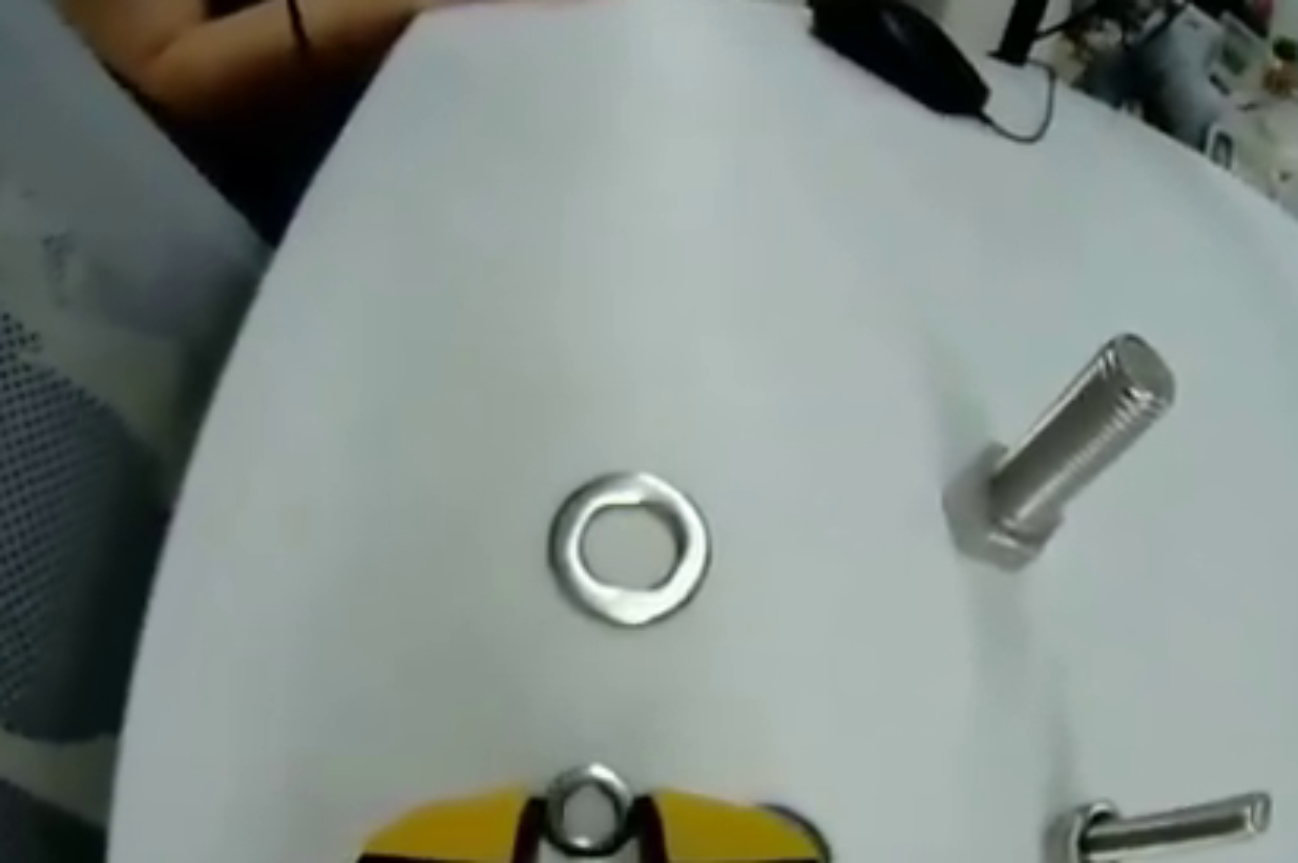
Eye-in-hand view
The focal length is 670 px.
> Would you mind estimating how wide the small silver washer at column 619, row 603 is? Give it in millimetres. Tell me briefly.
The small silver washer at column 619, row 603: about 35 mm.
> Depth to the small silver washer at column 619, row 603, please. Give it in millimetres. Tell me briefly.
I'd say 143 mm.
